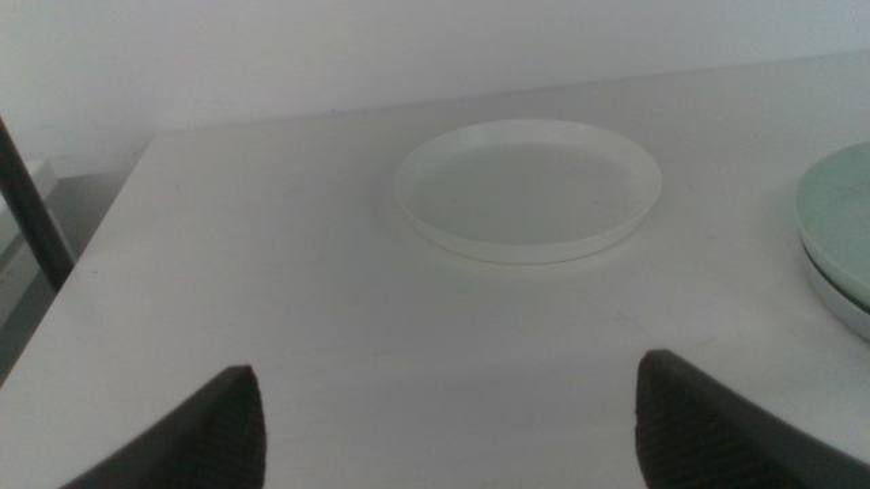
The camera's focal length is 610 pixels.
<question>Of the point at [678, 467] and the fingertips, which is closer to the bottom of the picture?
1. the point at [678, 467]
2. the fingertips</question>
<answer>1.</answer>
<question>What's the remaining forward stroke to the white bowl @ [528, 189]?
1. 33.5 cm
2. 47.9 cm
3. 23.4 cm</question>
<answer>1.</answer>
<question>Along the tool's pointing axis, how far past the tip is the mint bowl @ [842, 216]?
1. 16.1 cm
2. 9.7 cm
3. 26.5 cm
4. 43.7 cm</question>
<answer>3.</answer>
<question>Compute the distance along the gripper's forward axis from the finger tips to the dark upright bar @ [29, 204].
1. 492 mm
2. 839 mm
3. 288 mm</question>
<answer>3.</answer>
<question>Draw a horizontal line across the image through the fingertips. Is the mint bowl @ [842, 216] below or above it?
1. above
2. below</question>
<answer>1.</answer>
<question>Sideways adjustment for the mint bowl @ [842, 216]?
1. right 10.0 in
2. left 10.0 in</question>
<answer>1.</answer>
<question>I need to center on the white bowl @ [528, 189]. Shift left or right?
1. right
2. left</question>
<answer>1.</answer>
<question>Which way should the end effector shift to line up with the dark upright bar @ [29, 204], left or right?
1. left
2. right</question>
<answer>1.</answer>
